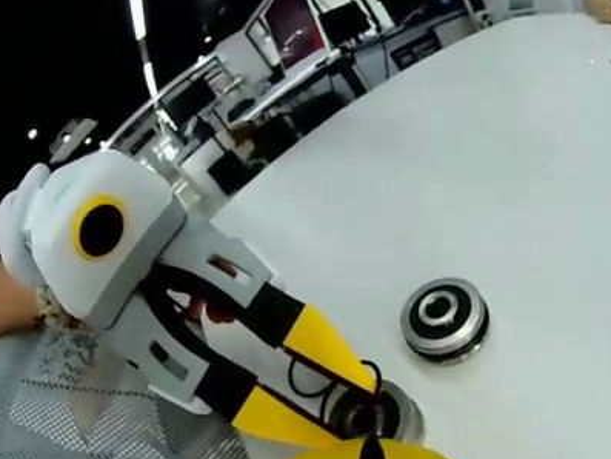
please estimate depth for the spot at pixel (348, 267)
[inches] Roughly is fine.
9 inches, roughly.
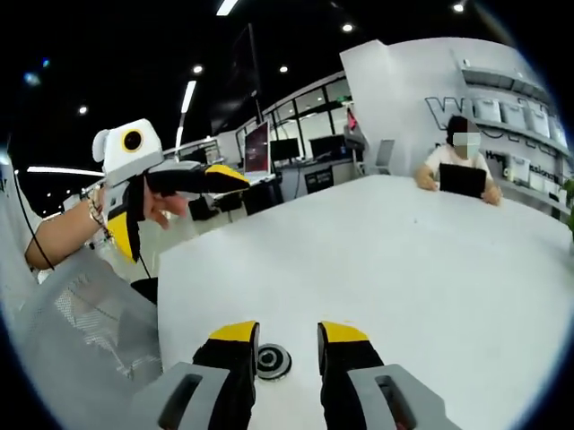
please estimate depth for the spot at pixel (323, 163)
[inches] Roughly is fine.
86 inches, roughly.
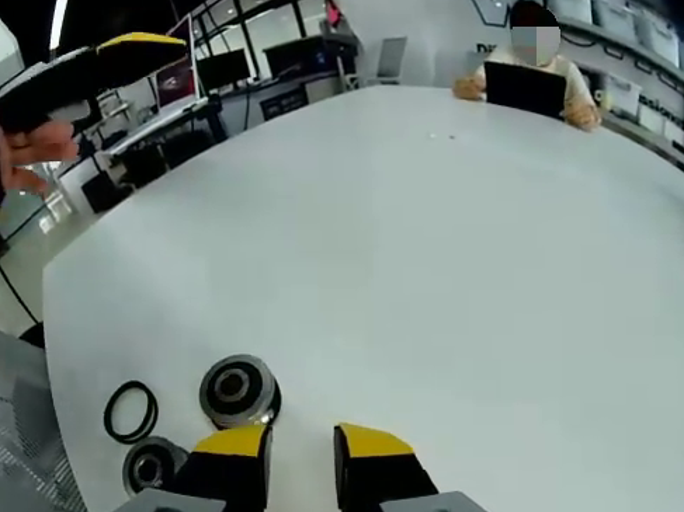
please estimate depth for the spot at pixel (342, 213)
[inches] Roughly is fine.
11 inches, roughly.
